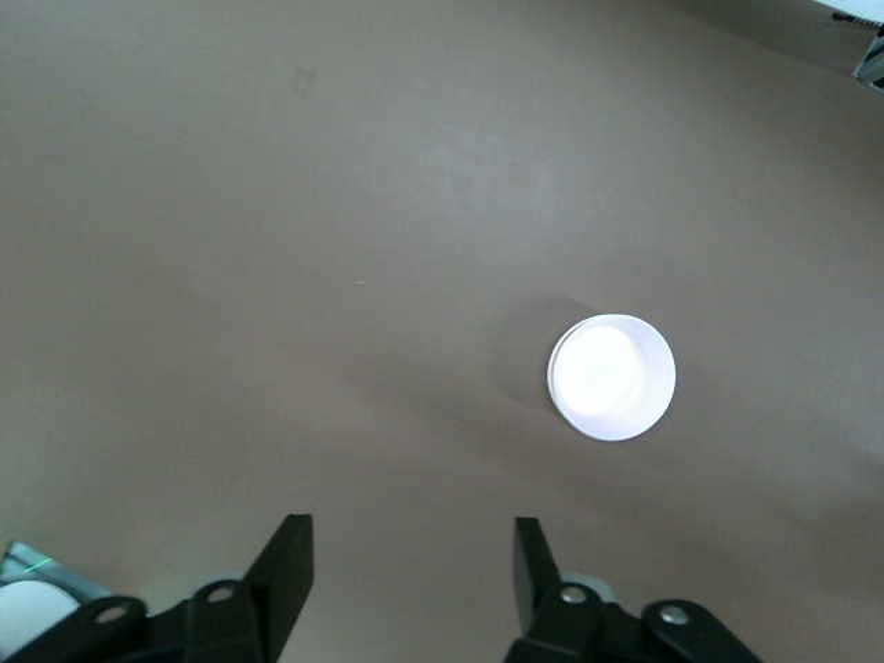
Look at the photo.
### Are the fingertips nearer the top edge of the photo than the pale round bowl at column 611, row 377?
No.

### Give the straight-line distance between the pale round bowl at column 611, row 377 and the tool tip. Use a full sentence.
Measured from the fingertips, the pale round bowl is 42.6 cm away.

